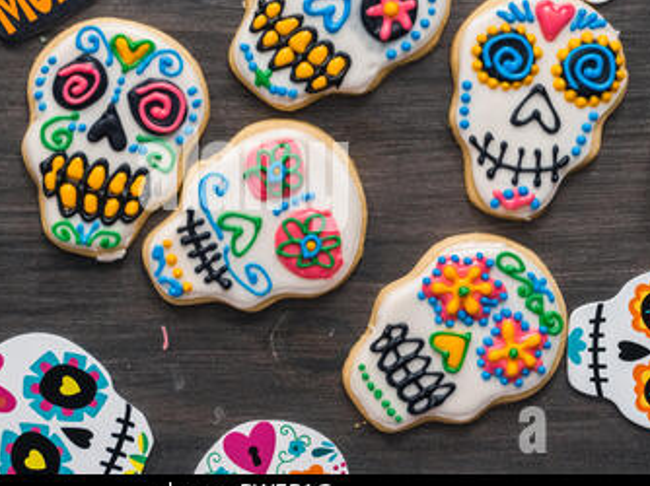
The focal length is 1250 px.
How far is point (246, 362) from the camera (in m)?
0.50
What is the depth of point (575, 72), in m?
0.49
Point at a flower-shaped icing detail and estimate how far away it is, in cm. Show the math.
Position in the image: (462, 290)
Endpoints: (419, 294), (505, 288)
Size in pixels = √((505 - 419)² + (294 - 288)²) = 86 px
Actual size ≈ 3.4 cm
Depth = focal length · actual size / size in pixels = 1250 · 3.4 / 86 = 49.4 cm
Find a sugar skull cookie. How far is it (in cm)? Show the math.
Position in the image: (109, 131)
Endpoints: (80, 253), (135, 24)
Size in pixels = √((135 - 80)² + (253 - 24)²) = 236 px
Actual size ≈ 9.3 cm
Depth = focal length · actual size / size in pixels = 1250 · 9.3 / 236 = 49.3 cm
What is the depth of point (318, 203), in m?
0.49
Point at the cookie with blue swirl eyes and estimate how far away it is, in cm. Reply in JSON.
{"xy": [532, 96], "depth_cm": 49.4}
